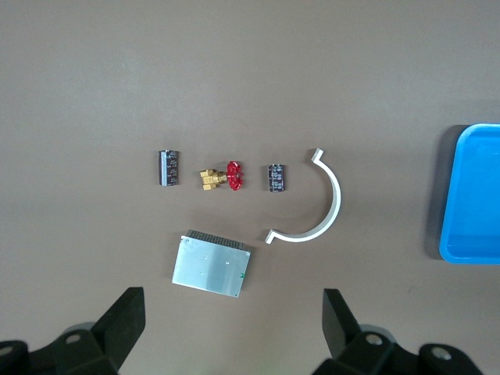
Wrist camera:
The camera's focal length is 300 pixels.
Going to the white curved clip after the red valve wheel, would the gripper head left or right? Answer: right
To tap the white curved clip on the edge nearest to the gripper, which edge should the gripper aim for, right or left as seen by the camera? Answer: left
